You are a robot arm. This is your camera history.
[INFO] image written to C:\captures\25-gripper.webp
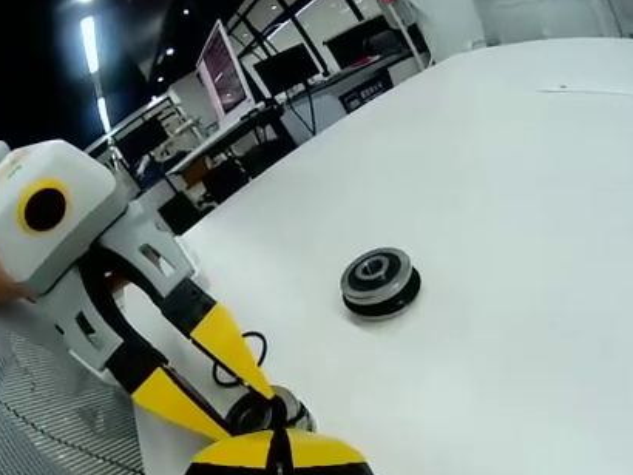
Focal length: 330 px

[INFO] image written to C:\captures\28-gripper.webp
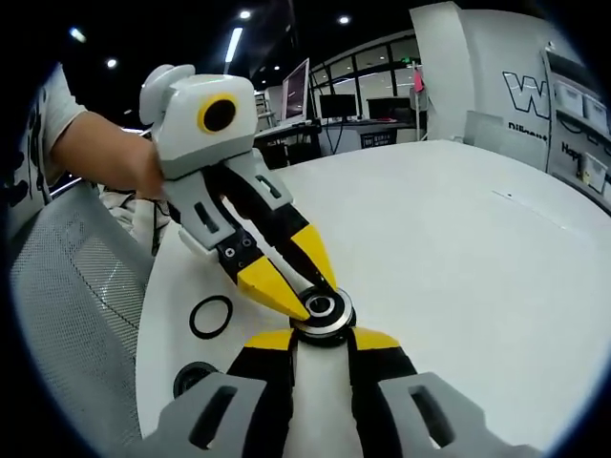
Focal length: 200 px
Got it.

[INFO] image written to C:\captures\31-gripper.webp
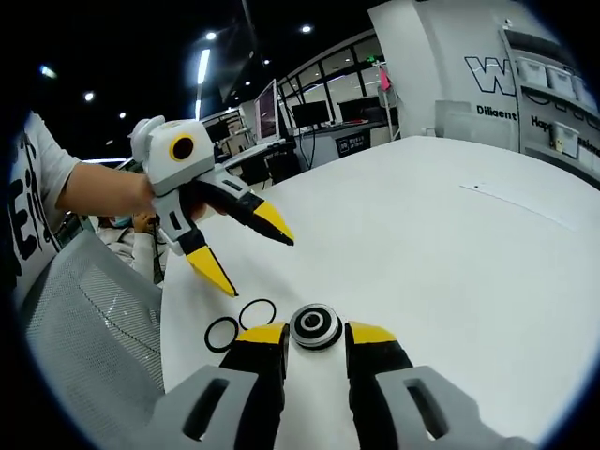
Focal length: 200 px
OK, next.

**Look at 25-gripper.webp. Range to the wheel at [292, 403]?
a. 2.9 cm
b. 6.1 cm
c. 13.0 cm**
c

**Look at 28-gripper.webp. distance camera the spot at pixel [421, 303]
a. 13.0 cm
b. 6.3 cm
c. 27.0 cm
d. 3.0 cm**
a

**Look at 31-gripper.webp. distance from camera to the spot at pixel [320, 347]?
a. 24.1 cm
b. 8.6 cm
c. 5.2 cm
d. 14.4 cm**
d

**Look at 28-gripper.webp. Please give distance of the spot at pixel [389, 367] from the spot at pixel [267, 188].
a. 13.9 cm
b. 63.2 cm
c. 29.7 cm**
a

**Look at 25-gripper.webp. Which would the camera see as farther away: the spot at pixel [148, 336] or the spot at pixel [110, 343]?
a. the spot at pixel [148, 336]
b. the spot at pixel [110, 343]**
a

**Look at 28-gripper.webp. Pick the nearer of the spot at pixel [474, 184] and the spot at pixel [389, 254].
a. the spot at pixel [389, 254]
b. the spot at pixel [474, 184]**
a

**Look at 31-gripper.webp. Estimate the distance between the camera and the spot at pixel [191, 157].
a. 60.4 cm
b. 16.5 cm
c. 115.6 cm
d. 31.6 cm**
b

